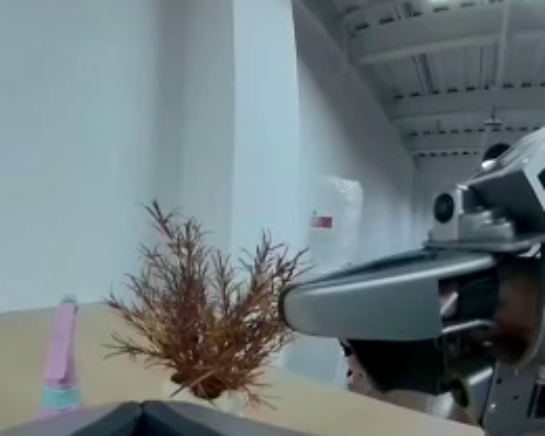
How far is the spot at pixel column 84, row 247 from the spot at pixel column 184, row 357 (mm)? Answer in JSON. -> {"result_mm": 726}
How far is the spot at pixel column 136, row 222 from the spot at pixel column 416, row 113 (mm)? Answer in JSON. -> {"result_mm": 4417}
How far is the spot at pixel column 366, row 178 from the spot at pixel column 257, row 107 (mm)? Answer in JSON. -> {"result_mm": 2547}
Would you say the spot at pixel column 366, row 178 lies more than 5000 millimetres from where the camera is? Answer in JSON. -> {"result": false}
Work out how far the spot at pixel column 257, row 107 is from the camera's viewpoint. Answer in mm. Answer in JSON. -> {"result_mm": 1337}
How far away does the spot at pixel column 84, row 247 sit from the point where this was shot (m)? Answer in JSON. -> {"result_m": 0.855}
